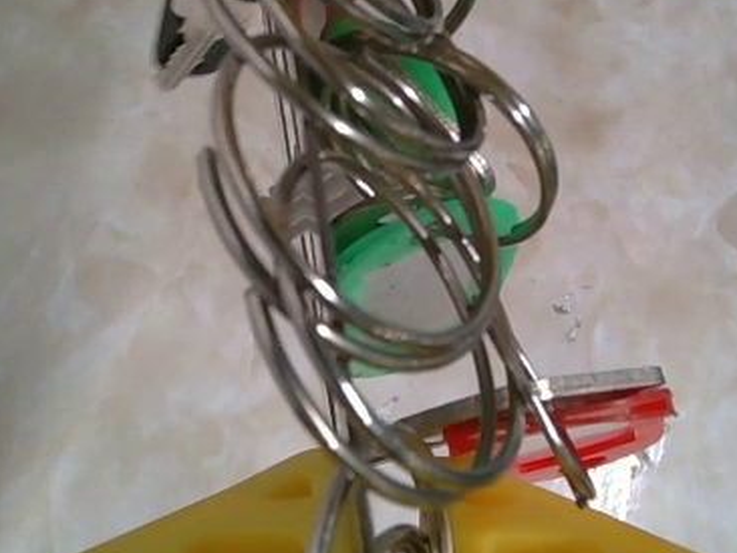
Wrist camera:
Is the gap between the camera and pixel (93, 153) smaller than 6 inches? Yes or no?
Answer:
no
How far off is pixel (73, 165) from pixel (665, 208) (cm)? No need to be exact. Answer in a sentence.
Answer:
Taking depth into account, pixel (665, 208) and pixel (73, 165) are 23 centimetres apart.
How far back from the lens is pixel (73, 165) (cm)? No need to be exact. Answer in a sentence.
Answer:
From where the picture was taken, pixel (73, 165) is about 27 centimetres away.
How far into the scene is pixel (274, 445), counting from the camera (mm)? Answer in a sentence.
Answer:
Pixel (274, 445) has a depth from the camera of 253 millimetres.
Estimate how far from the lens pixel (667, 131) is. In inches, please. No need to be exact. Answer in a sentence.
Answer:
From the viewpoint of this photo, pixel (667, 131) is 13 inches away.
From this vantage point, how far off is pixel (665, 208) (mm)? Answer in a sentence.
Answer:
Pixel (665, 208) appears at a camera distance of 324 millimetres.
